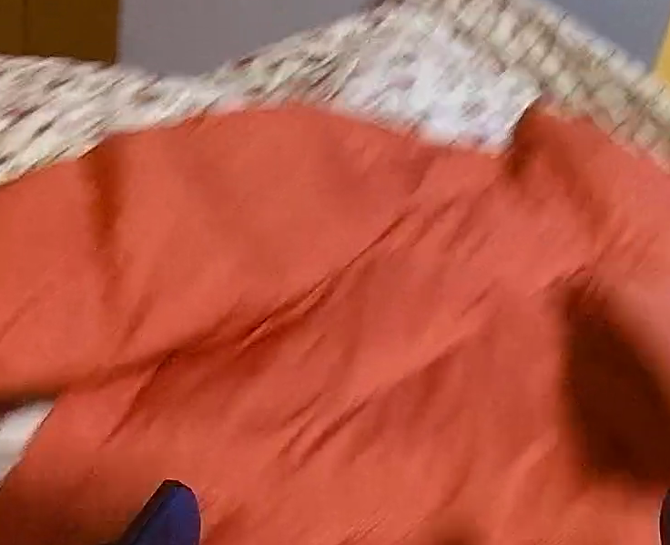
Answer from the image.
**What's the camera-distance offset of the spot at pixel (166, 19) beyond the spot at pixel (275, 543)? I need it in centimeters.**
129.8 cm.

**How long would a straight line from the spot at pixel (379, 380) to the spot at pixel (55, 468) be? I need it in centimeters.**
11.4 cm.

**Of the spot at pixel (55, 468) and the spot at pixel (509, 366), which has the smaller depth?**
The spot at pixel (55, 468).

